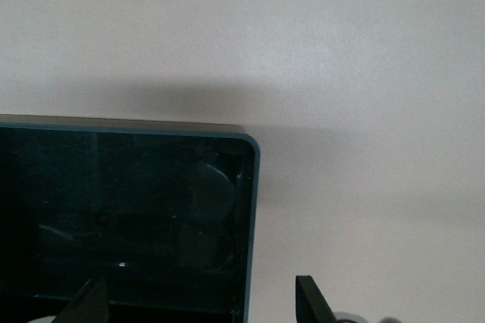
**Question:** left or right to line up w/ the shallow rectangular black plastic box seen at (142, 205)?
**Answer:** left

**Question:** What's the remaining forward stroke to the shallow rectangular black plastic box seen at (142, 205)? No need to be exact.
**Answer:** 19 centimetres

